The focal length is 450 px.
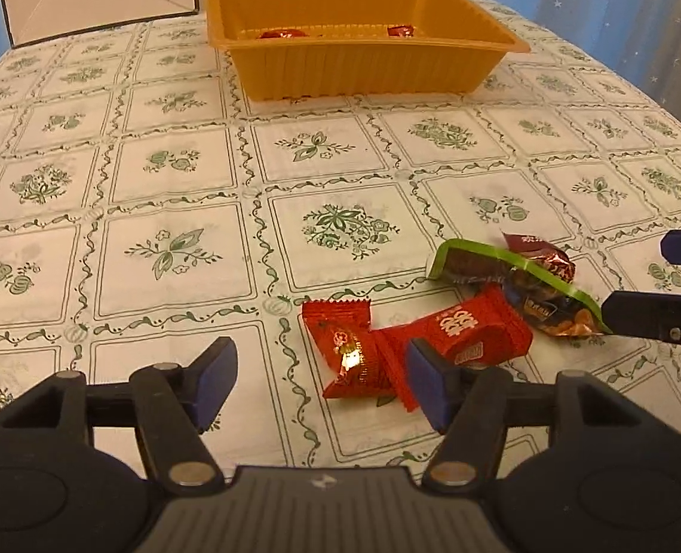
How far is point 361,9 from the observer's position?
44.6cm

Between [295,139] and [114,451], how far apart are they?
9.30 inches

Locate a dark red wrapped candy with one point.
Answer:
(541, 258)

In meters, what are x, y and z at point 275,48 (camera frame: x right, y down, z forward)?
(-0.046, -0.164, 0.289)

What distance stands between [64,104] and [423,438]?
1.278 ft

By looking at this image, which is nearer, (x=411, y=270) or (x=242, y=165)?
(x=411, y=270)

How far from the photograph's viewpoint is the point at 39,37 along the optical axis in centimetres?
43.0

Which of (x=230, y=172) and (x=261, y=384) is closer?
(x=261, y=384)

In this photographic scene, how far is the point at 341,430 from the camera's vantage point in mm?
177

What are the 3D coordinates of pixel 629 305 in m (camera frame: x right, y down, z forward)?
(0.118, 0.014, 0.156)

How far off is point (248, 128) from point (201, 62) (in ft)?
0.45

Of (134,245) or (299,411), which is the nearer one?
(299,411)

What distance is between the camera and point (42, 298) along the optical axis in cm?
20.1

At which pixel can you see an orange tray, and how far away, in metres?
[365,58], 0.317 metres

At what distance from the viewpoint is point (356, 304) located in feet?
0.64

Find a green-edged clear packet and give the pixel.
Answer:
(508,276)

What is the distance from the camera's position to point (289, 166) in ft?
0.94

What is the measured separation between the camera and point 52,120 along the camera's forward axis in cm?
31.1

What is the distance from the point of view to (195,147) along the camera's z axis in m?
0.29
